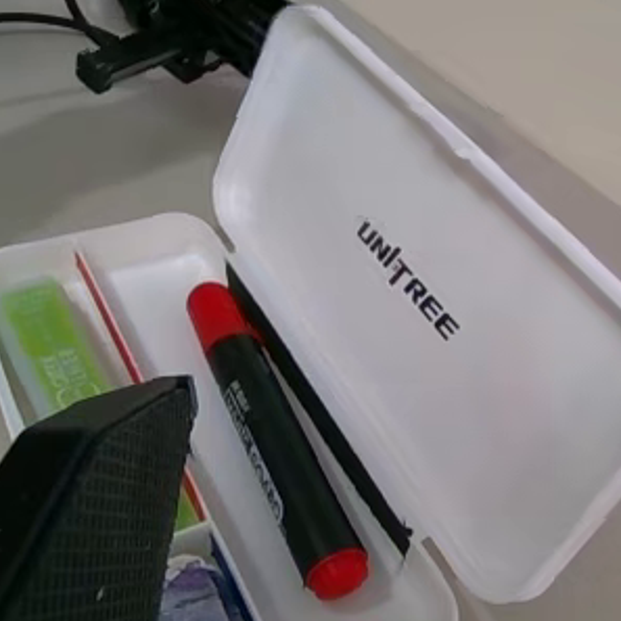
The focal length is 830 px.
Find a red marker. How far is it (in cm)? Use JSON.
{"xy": [329, 555], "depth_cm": 22.4}
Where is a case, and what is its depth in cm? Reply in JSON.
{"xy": [500, 383], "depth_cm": 20.8}
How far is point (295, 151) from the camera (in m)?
0.27
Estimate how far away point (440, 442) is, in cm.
22.6
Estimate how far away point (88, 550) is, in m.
0.07
